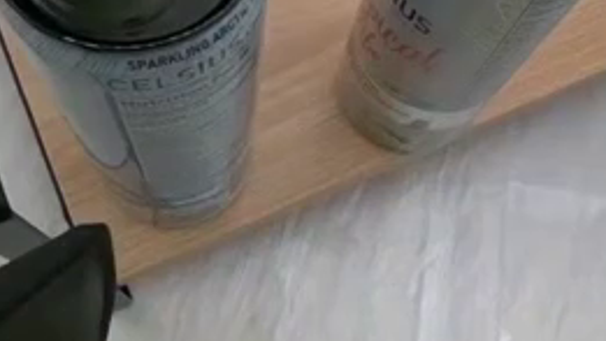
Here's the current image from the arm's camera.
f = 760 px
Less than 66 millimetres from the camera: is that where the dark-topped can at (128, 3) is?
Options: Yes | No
No
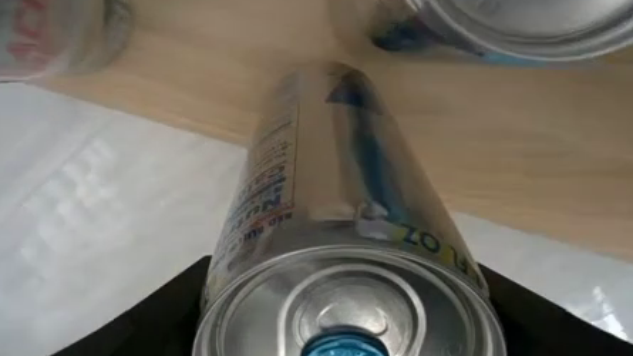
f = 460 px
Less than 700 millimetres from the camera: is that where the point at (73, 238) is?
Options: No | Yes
Yes
